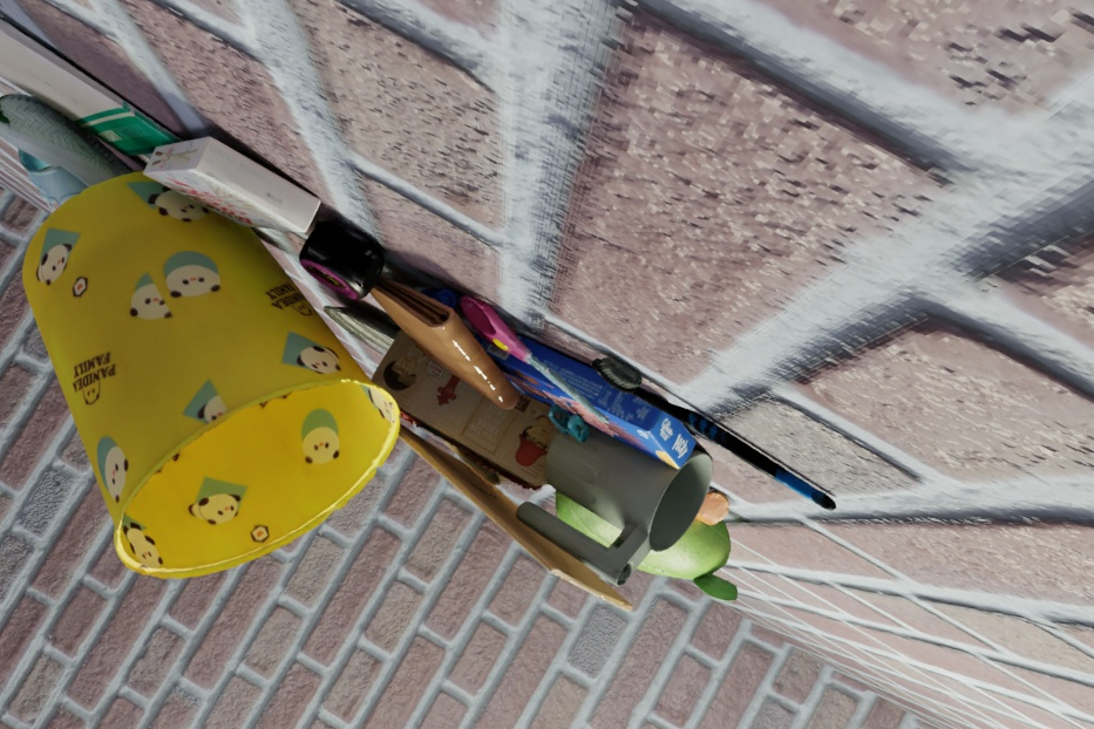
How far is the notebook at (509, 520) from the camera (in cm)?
86.7
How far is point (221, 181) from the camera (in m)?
0.74
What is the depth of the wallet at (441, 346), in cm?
77.9
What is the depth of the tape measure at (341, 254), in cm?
74.9
